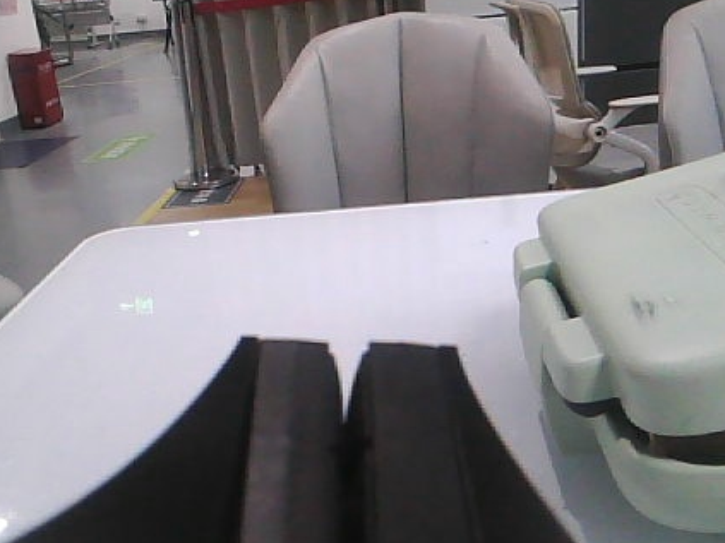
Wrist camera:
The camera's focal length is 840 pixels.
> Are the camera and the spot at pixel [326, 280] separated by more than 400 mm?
Yep
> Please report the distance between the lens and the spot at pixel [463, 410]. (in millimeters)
I'd say 100 mm.
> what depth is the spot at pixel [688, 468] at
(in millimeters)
353 mm.
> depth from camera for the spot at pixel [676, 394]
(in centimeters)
Roughly 34.4 cm from the viewpoint.
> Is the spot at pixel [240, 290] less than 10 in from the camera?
Nope
